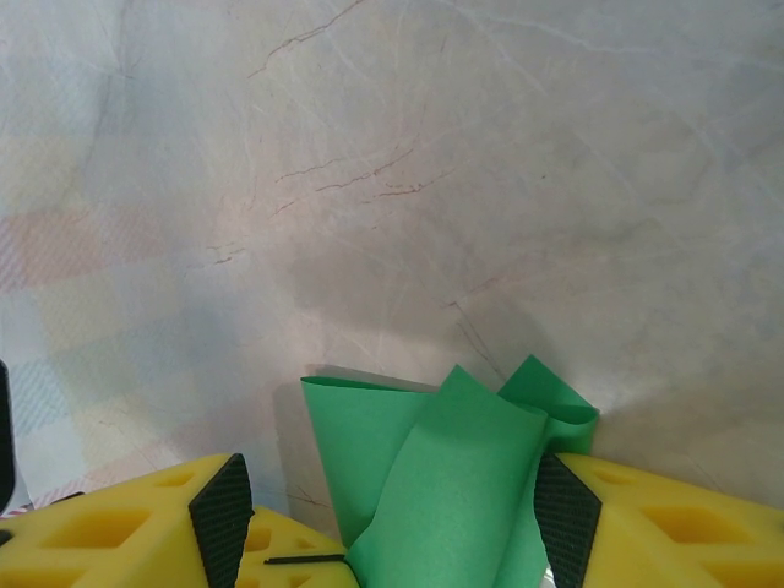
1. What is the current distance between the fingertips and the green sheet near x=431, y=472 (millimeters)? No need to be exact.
10
